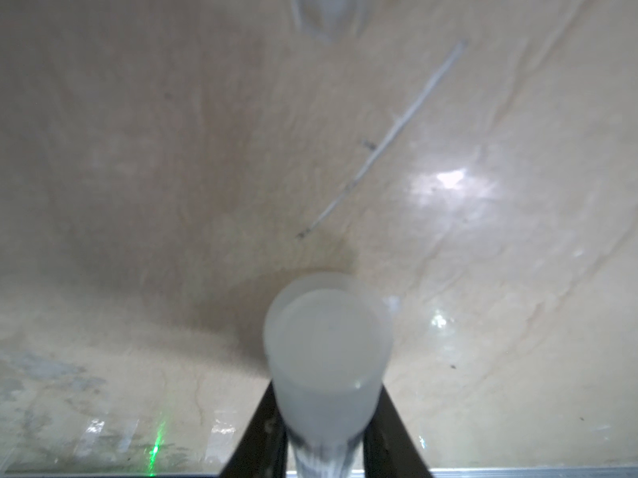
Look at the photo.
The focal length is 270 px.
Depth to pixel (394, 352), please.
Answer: 0.084 m
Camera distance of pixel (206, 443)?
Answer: 0.145 m
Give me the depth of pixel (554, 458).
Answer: 0.177 m
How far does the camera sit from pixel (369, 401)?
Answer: 0.064 m
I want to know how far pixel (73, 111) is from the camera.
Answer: 0.040 m
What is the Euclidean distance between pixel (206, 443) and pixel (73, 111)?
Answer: 0.159 m
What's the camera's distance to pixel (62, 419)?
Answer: 0.122 m
